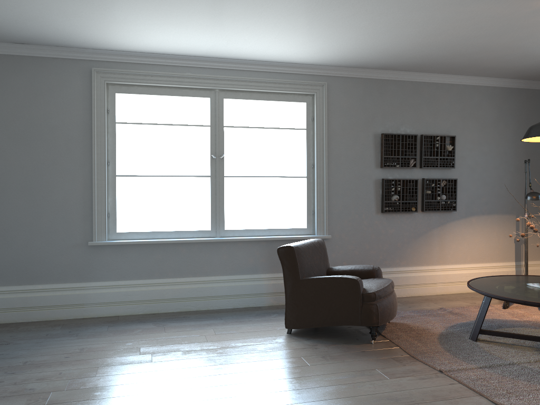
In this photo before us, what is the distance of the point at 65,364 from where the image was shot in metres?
3.42

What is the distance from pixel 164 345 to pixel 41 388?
1.06 meters

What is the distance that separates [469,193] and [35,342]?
16.8 feet

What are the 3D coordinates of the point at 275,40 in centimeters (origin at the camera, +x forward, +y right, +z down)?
(454, 5, -154)

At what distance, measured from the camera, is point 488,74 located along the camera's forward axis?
19.0 feet

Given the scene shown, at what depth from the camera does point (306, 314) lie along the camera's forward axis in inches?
159

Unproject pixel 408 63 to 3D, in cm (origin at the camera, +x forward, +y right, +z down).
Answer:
(533, 158, -155)

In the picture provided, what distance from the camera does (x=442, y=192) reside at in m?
5.84

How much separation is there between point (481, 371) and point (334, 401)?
3.78 feet

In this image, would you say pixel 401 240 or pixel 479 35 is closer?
pixel 479 35

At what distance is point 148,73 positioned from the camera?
194 inches

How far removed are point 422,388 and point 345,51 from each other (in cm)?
336

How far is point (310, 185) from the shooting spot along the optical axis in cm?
548

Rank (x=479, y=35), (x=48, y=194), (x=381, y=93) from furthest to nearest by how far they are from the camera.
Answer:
(x=381, y=93), (x=48, y=194), (x=479, y=35)

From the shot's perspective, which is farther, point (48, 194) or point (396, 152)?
point (396, 152)

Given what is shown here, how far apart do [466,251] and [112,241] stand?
4.30 meters

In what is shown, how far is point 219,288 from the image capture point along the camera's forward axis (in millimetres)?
5120

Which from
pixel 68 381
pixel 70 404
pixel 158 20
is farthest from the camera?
pixel 158 20

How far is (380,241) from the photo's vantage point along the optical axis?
567 centimetres

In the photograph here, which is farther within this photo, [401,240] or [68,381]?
[401,240]

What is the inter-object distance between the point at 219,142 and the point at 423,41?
7.67ft

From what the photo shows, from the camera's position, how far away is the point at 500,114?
20.0 ft

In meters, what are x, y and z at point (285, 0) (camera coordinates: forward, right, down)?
(3.61, 0.12, -1.54)
